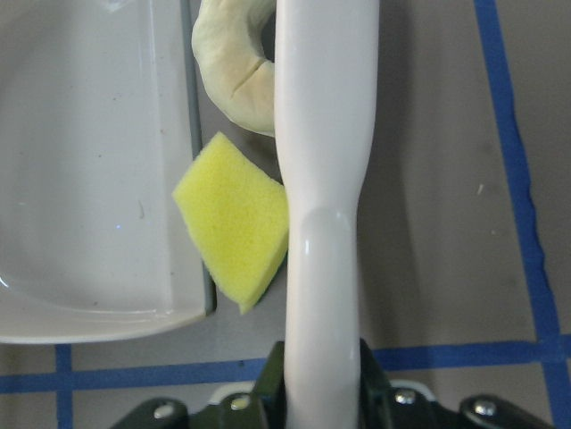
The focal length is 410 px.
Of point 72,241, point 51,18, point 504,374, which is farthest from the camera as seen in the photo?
point 51,18

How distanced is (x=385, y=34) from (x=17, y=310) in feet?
0.784

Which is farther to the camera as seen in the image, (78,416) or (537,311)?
(78,416)

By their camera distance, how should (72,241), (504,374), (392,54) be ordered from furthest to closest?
(72,241) > (392,54) > (504,374)

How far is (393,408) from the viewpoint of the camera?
10.3 centimetres

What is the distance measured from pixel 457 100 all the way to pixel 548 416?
0.475 ft

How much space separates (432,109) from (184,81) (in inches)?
5.19

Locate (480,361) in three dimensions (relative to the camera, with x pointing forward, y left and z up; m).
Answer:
(0.182, -0.085, -0.064)

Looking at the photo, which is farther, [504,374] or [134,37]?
[134,37]

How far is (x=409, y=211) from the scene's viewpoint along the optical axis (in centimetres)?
19.6

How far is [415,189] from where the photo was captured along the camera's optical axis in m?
0.197

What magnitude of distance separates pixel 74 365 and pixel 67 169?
108mm

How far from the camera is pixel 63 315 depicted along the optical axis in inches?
8.64

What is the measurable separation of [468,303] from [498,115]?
0.288ft

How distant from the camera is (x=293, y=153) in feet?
0.507

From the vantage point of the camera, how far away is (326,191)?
0.149 metres

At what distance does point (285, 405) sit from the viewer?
0.426 ft

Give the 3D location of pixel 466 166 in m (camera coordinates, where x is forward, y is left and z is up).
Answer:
(0.193, -0.084, 0.023)

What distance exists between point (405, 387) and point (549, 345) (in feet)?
0.333

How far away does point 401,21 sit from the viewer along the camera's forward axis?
20.8 centimetres

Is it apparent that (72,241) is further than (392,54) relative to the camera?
Yes

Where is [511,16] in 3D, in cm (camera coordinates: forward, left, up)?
(19.7, -10.8, 9.6)

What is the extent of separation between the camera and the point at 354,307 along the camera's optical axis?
14.0 centimetres
